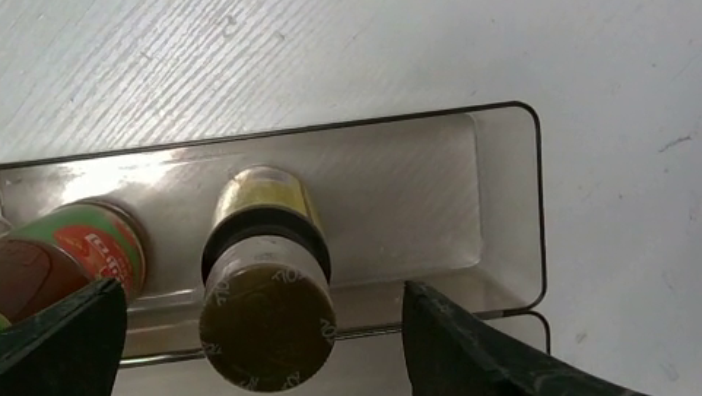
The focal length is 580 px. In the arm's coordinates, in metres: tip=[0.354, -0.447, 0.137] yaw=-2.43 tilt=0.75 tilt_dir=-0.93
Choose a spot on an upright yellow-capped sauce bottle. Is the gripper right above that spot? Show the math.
Upright yellow-capped sauce bottle: pixel (267, 317)
Where the gripper would land: (261, 292)
Gap right in the image ~ 0.000 m
Gap up in the image ~ 0.004 m
Image right, in the arm's axes = (cos(yaw), sin(yaw)) = (cos(-2.43), sin(-2.43)) = (-0.757, -0.653)
Image up, in the arm's axes = (-sin(yaw), cos(yaw)) = (0.653, -0.757)
Move = gap right * image right + gap up * image up = 0.000 * (-0.757, -0.653) + 0.004 * (0.653, -0.757) = (0.003, -0.003) m
New position = tip + move = (0.354, -0.447) + (0.003, -0.003) = (0.357, -0.450) m
Distance to move = sqrt(0.003**2 + (-0.003)**2) = 0.004 m
Lined up (within 0.02 m)? 0.004 < 0.02, so yes
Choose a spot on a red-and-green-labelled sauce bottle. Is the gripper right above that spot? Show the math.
Red-and-green-labelled sauce bottle: pixel (2, 281)
Where the gripper would land: (261, 292)
Gap right in the image ~ -0.068 m
Gap up in the image ~ 0.003 m
Image right, in the arm's axes = (cos(yaw), sin(yaw)) = (cos(-2.43), sin(-2.43)) = (-0.757, -0.653)
Image up, in the arm's axes = (-sin(yaw), cos(yaw)) = (0.653, -0.757)
Move = gap right * image right + gap up * image up = -0.068 * (-0.757, -0.653) + 0.003 * (0.653, -0.757) = (0.053, 0.042) m
New position = tip + move = (0.354, -0.447) + (0.053, 0.042) = (0.407, -0.405) m
Distance to move = sqrt(0.053**2 + 0.042**2) = 0.068 m
Lined up (within 0.02 m)? 0.068 >= 0.02, so no
